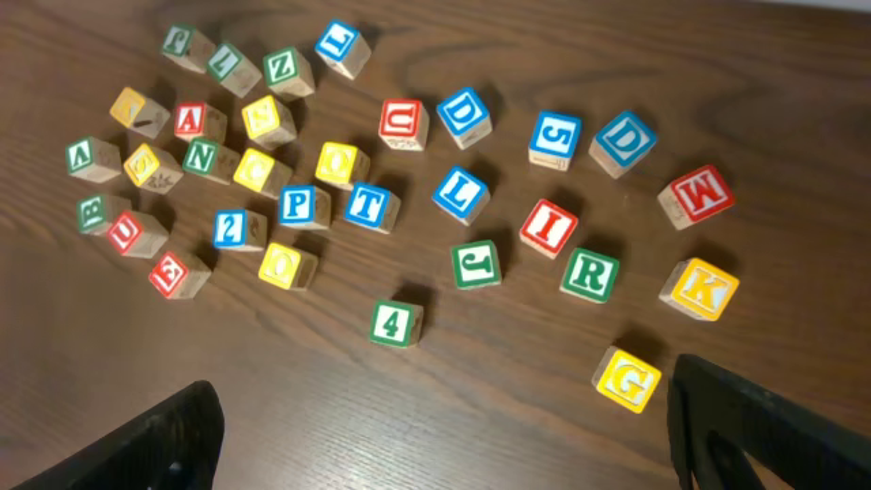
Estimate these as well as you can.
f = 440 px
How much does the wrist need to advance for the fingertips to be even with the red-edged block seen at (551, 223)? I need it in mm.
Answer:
approx. 208 mm
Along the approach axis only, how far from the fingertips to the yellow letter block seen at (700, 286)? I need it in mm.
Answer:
approx. 168 mm
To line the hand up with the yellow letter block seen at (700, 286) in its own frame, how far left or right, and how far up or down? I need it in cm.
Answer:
right 16.8 cm; down 6.8 cm
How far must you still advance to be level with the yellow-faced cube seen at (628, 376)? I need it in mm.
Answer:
approx. 147 mm
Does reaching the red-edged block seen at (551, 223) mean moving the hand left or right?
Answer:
right
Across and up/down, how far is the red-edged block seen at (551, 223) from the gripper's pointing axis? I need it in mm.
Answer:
right 81 mm; down 42 mm
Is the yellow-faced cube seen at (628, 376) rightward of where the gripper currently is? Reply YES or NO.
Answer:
YES
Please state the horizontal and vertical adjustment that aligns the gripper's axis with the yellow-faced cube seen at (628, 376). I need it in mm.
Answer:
right 123 mm; down 121 mm
